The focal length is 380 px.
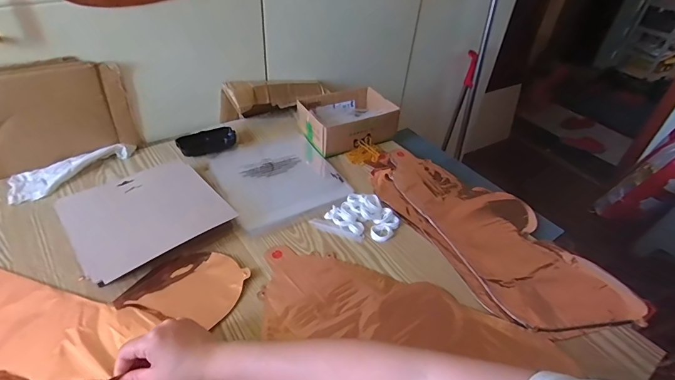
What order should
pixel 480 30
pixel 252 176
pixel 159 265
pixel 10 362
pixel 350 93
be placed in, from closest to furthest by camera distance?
pixel 10 362 < pixel 159 265 < pixel 252 176 < pixel 350 93 < pixel 480 30

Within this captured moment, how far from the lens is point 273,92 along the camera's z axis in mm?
822

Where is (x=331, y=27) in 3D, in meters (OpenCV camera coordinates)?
(-0.019, -0.507, 1.181)

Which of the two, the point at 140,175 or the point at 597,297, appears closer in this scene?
the point at 597,297

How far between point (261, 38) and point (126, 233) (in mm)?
492

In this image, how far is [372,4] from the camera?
1.07m

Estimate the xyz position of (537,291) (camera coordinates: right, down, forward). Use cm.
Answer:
(29.2, 14.8, 55.0)

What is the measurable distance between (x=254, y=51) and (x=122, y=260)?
1.721 feet

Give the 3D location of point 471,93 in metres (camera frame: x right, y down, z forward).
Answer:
(0.457, -0.331, 1.288)

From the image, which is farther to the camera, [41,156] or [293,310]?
[41,156]

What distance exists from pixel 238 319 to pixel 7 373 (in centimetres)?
24.3

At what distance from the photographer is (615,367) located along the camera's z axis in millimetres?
479

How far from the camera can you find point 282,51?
1298 millimetres

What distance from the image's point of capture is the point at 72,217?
0.55 m

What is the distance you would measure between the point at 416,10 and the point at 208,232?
84.0 cm

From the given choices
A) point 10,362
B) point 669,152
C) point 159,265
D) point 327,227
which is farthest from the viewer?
point 669,152

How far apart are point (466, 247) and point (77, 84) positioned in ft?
2.30

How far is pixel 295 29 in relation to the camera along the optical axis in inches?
47.95

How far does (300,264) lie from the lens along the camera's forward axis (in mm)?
552

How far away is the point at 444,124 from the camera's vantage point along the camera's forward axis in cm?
152.6

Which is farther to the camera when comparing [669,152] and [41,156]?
[669,152]

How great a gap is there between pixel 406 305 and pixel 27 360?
0.45 m

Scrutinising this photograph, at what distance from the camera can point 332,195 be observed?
680 mm
